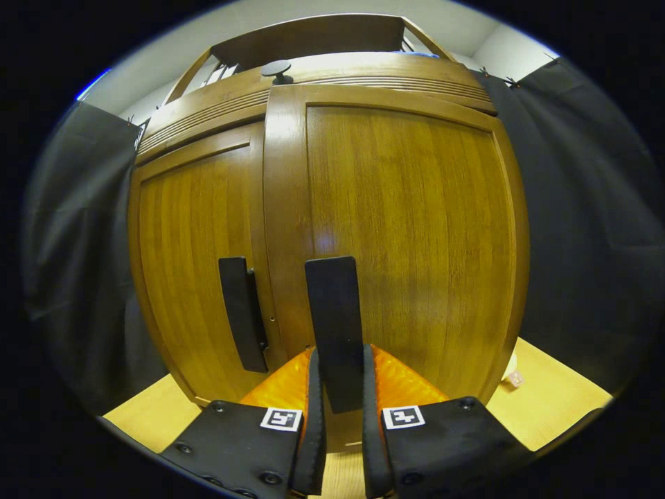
How far back from the lens is point (497, 306)? Answer in cm.
Answer:
18.1cm.
Which is closest to the camera between point (287, 312) and point (398, 383)?
Answer:
Point (398, 383).
distance point (356, 155) and point (305, 384)
Answer in cm.
Answer:
17.8cm.
Does point (305, 384) sit beyond the 20cm mark from the camera? (yes/no)
Answer:
No.
In this image, is point (466, 321) over 30cm away from the camera? (yes/no)
Answer:
No.
